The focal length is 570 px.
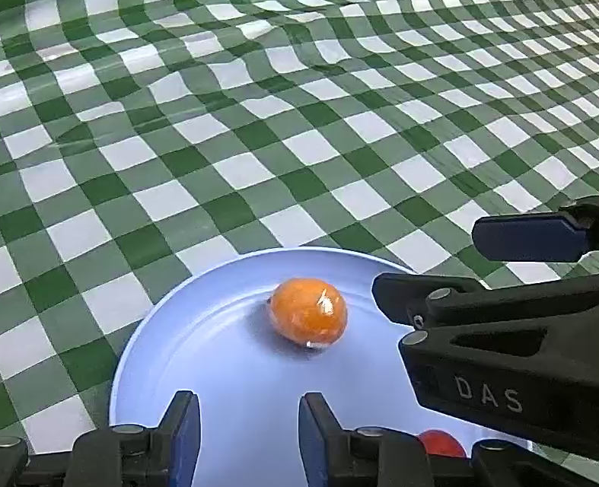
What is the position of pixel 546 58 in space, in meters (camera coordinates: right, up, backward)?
(0.318, 0.237, -0.649)

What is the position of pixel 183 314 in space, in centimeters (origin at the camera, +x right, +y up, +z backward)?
(-5.9, -3.6, -28.5)

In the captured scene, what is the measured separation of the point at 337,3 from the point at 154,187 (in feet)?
1.266

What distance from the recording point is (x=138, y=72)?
17.99 inches

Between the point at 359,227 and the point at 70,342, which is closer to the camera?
the point at 70,342

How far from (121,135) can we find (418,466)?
0.371 m

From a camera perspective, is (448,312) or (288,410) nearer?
(448,312)

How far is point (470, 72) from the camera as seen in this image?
0.571 metres

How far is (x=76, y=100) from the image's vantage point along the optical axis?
426 mm

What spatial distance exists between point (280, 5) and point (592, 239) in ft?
1.663

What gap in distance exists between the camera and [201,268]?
0.328 metres

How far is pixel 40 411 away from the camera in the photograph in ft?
0.826

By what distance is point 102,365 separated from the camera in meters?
0.276

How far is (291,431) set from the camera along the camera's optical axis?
0.864 feet

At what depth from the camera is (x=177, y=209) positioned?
0.358m

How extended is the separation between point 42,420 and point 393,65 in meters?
0.456

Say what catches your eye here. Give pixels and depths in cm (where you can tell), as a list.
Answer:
- light blue plate (192, 339): 28.5 cm
- red tomato (443, 444)

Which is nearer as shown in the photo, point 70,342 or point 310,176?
point 70,342
